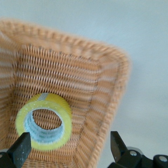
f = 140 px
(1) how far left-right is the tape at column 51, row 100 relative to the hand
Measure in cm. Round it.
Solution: It's 4 centimetres left.
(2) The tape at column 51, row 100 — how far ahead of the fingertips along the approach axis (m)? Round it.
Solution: That'd be 0.09 metres.
